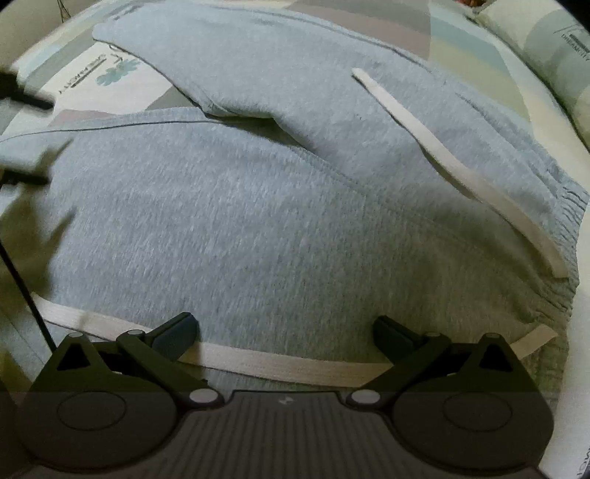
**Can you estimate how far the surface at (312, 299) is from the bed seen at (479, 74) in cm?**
Roughly 41.4 centimeters

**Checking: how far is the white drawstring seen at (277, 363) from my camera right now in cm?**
Roughly 12.5 centimeters

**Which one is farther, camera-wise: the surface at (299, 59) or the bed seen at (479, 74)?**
The bed seen at (479, 74)

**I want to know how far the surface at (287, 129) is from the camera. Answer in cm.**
Roughly 17.7 centimeters

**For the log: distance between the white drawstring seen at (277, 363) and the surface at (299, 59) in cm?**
Roughly 27.4 centimeters

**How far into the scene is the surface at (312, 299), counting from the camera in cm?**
Roughly 14.1 centimeters

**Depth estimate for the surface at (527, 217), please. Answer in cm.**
Roughly 16.5 centimeters

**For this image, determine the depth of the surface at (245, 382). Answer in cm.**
Roughly 12.2 centimeters

